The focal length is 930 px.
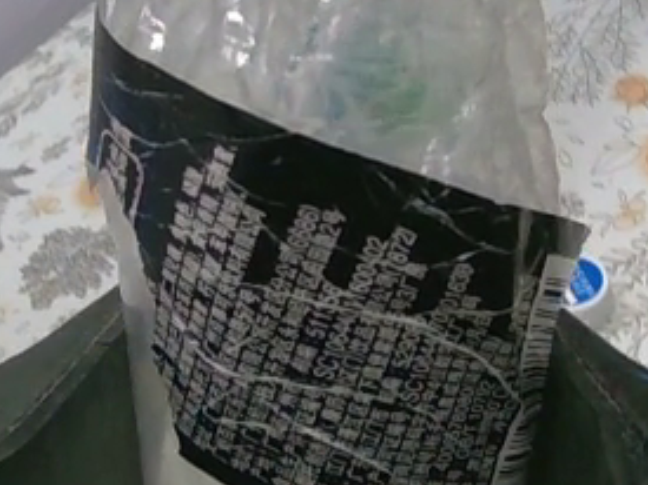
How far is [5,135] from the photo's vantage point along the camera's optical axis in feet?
1.977

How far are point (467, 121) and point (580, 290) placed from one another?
0.289 m

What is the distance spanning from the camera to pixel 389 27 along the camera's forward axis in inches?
3.58

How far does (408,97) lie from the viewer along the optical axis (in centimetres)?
9.1

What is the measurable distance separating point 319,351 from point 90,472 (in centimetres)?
3.0

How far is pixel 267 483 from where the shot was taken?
0.337 ft

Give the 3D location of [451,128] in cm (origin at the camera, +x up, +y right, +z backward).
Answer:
(1.2, 1.3, -9.2)

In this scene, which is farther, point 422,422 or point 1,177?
point 1,177

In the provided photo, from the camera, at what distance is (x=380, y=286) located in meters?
0.092

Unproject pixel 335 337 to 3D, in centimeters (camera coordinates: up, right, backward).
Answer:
(-1.0, 0.1, -9.4)

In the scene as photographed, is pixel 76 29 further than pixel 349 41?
Yes

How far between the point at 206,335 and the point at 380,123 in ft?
0.095

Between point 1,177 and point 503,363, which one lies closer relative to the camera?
point 503,363

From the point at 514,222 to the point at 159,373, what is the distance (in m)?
0.043

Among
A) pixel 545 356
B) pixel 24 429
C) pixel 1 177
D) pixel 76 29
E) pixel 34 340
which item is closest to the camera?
pixel 24 429

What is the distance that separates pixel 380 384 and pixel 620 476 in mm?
25

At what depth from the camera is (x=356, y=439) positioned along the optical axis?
99 mm

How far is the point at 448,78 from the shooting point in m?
0.093

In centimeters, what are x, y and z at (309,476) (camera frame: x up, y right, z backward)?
(-2.5, -0.1, -10.1)

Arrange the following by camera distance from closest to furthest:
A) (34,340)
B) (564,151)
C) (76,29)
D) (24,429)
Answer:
(24,429) < (564,151) < (34,340) < (76,29)

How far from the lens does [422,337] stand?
0.311ft

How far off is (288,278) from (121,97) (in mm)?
25

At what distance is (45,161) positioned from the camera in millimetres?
568
